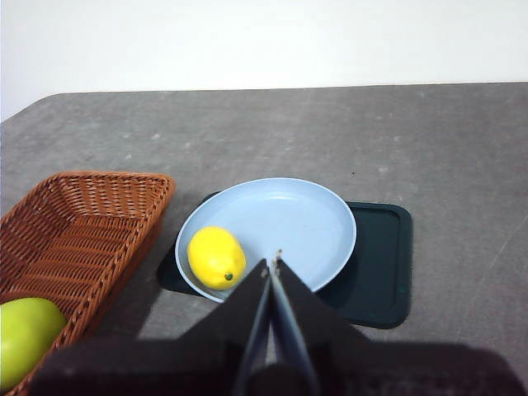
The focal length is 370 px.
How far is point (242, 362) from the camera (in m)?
0.075
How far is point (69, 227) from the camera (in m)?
0.492
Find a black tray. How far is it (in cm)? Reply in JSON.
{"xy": [369, 293], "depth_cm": 35.9}
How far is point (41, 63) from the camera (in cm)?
89.0
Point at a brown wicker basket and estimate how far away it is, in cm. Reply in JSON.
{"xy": [77, 235], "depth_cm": 47.6}
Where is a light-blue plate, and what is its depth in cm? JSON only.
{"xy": [294, 216], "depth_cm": 44.5}
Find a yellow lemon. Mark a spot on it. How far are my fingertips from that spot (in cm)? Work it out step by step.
Where the fingertips would meet: pixel (270, 268), depth ≈ 13.4 cm
Yellow lemon: pixel (217, 259), depth ≈ 35.0 cm
Ahead = object depth - fingertip depth = 35.0 - 13.4 = 21.6 cm
Right of the fingertips ≈ -5.0 cm
Down from the fingertips ≈ 3.3 cm
Total distance = √(ahead² + right² + down²) = √(21.6² + (-5.0)² + 3.3²) = 22.4 cm
